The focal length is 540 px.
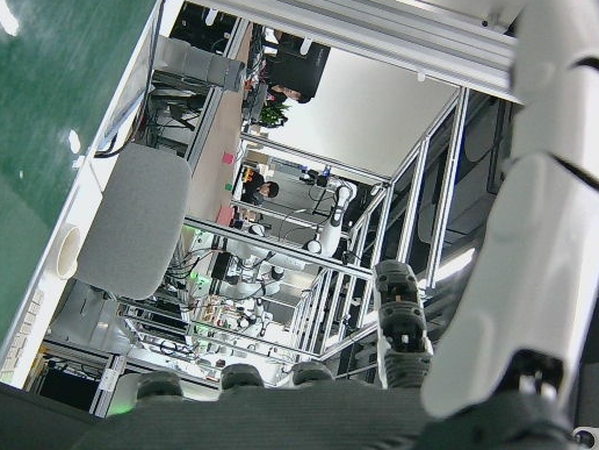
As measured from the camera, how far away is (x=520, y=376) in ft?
0.306

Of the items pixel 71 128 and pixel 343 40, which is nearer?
pixel 71 128

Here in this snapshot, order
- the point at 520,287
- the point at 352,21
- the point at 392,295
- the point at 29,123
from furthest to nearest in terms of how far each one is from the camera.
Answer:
the point at 352,21
the point at 392,295
the point at 29,123
the point at 520,287

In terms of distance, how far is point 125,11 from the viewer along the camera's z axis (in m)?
0.266

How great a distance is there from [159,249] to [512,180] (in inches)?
59.59

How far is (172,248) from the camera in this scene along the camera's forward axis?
156.8 centimetres

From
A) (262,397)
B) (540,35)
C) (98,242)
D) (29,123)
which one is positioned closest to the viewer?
(262,397)

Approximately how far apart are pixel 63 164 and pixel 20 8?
86 mm

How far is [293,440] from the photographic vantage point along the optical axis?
0.335 feet

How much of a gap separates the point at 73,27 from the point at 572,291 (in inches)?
7.70

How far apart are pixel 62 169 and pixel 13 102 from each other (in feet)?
0.217

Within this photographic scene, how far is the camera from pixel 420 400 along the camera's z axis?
0.386 feet

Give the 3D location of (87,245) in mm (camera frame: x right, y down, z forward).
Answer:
(-597, 59, 1494)

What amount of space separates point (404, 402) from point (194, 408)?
4.6cm

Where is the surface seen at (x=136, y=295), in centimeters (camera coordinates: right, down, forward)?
(-46.8, 20.3, 152.1)

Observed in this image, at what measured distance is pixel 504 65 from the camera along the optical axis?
1.920 ft

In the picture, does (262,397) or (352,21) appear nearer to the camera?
(262,397)

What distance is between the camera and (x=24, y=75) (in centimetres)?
17.8

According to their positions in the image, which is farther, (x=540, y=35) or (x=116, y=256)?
(x=116, y=256)

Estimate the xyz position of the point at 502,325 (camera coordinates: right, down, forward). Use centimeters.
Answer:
(3.5, 1.8, 9.5)

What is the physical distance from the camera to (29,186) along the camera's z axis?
0.206 meters

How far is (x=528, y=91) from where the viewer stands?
13.5 centimetres
